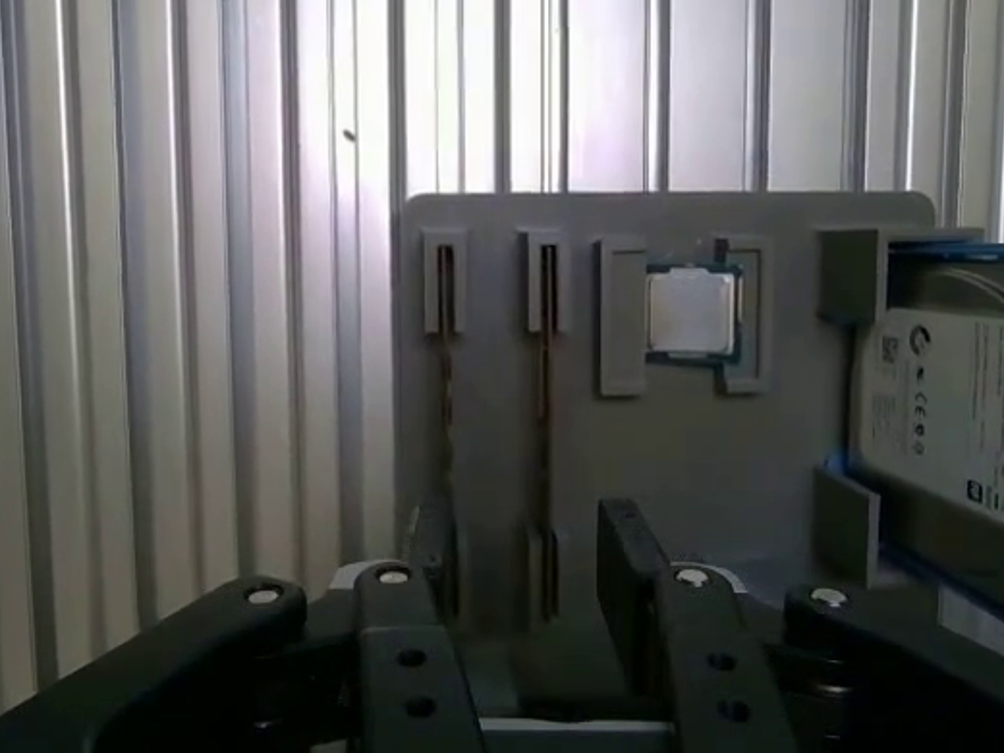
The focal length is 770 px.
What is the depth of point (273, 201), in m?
0.286
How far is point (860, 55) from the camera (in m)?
0.293
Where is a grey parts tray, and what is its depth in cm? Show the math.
Location: (715, 448)
Endpoints: (400, 413), (846, 413)
Apparent span = 846 - 400 = 446 px
Actual span ≈ 17.2 cm
Depth = focal length · actual span / apparent span = 770 · 17.2 / 446 = 29.7 cm
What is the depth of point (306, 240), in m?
0.288
